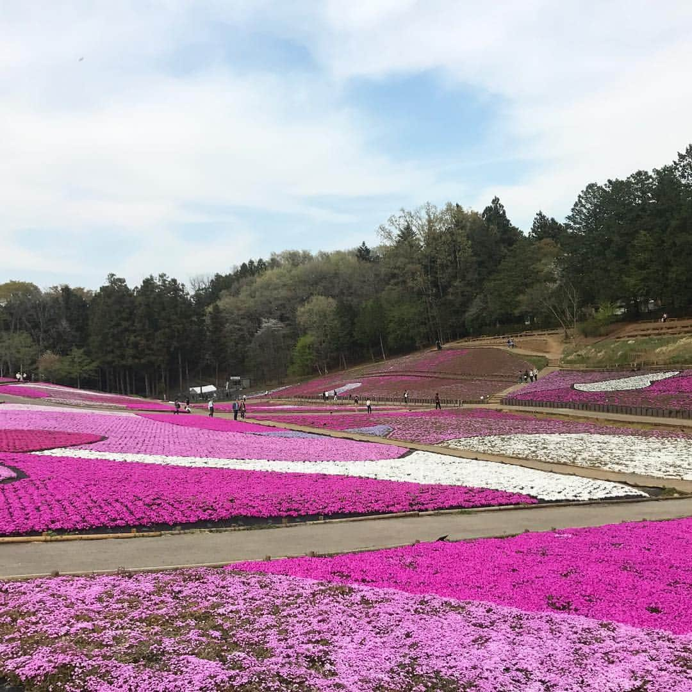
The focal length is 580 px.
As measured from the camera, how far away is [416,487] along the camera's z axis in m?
17.5

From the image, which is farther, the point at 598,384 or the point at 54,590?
the point at 598,384

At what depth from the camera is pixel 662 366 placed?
149ft

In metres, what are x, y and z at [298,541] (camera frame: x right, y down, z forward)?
(-1.01, 4.18, 12.45)

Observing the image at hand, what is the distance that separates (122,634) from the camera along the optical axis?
7023 mm

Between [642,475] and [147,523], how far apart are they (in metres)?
16.1

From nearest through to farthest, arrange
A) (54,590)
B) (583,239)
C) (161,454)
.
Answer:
(54,590), (161,454), (583,239)

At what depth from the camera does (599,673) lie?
6.30 m

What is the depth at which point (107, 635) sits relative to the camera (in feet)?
22.8

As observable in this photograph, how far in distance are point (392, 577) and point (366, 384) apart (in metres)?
58.4

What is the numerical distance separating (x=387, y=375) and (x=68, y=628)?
65198mm

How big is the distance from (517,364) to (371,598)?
5751cm

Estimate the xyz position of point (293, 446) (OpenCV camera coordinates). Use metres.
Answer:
(-2.37, 4.50, 26.08)

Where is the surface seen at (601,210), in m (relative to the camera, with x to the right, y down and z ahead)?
(34.34, -18.18, 78.00)

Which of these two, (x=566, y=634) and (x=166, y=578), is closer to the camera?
(x=566, y=634)

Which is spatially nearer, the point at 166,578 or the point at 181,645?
the point at 181,645

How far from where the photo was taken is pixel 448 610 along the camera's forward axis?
798 cm

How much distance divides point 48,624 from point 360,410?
136ft

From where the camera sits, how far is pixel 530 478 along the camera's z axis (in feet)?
62.8

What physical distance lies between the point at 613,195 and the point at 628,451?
6103cm

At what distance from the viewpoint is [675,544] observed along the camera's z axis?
11141mm

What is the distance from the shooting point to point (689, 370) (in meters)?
42.1

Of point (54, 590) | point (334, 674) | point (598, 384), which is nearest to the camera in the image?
point (334, 674)
